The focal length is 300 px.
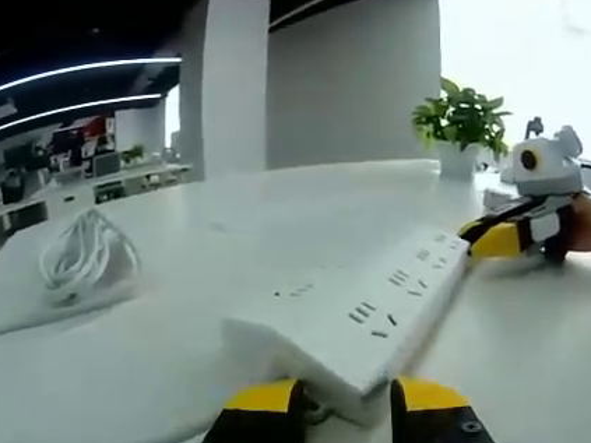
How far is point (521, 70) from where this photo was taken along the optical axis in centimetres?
154.1

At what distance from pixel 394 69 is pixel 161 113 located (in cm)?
417.1

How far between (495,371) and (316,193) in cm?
50.4

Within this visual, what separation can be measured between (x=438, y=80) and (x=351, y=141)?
3.392 ft

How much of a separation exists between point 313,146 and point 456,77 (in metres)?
1.626

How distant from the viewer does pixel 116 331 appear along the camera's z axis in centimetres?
16.5

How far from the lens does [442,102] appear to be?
919 mm

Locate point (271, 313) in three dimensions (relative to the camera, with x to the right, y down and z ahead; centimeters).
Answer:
(-1.1, 3.8, 11.9)

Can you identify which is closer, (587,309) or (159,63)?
(587,309)

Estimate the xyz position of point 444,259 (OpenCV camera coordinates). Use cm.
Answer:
(10.7, 2.7, 19.0)

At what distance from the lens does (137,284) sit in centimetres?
23.3

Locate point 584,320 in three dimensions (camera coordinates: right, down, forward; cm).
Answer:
(20.4, 6.9, 12.3)

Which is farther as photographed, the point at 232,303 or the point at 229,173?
the point at 229,173

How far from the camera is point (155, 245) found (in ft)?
1.107

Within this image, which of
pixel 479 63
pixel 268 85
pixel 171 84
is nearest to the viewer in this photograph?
pixel 479 63

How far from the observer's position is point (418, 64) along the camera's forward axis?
2142mm

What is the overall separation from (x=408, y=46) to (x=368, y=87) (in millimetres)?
561

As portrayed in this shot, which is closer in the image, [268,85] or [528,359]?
[528,359]

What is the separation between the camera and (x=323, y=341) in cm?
10.7

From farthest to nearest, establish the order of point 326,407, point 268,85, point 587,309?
point 268,85
point 587,309
point 326,407

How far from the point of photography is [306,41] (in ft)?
9.362

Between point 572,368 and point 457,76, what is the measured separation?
2590 millimetres

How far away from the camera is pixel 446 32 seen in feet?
6.339
